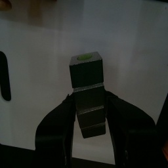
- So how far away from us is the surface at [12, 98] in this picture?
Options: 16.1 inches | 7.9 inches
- 7.9 inches
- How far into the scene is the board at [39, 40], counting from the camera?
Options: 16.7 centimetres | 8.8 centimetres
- 16.7 centimetres
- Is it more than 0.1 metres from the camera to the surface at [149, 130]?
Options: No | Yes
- No
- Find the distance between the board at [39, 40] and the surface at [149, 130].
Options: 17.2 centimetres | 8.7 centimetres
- 17.2 centimetres
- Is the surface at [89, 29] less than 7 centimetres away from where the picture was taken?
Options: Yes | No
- No
